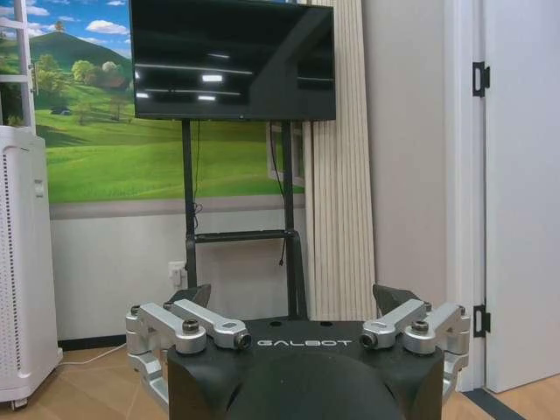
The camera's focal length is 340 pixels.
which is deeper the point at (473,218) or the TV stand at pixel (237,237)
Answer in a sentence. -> From the camera's viewpoint, the farther of the point at (473,218) and the TV stand at pixel (237,237) is the TV stand at pixel (237,237).
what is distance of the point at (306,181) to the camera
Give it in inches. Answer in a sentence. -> The camera is separated from the point at (306,181) by 71.6 inches.
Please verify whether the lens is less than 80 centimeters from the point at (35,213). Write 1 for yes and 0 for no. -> 0
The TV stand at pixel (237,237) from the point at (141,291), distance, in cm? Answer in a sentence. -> The point at (141,291) lies at a distance from the TV stand at pixel (237,237) of about 64.9 centimeters.
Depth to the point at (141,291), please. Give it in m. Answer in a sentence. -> Measured from the camera, the point at (141,291) is 1.813 meters away.
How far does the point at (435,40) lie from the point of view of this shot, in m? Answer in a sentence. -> In camera coordinates, the point at (435,40) has a depth of 1.342 meters.
